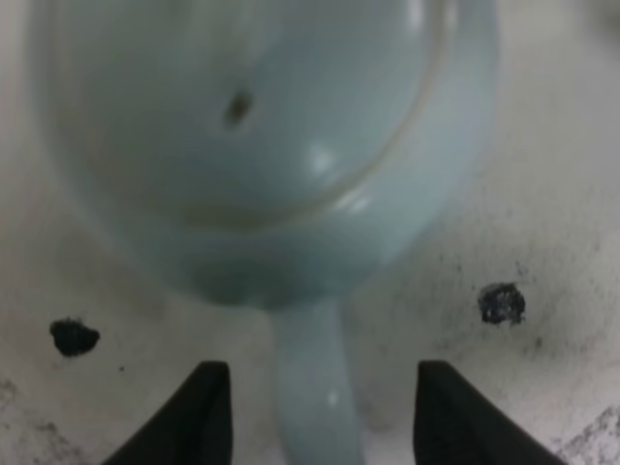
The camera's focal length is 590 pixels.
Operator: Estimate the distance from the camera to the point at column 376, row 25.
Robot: Approx. 14 centimeters
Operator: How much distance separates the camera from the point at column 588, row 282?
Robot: Approx. 14 centimeters
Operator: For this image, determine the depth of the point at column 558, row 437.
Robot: Approx. 14 centimeters
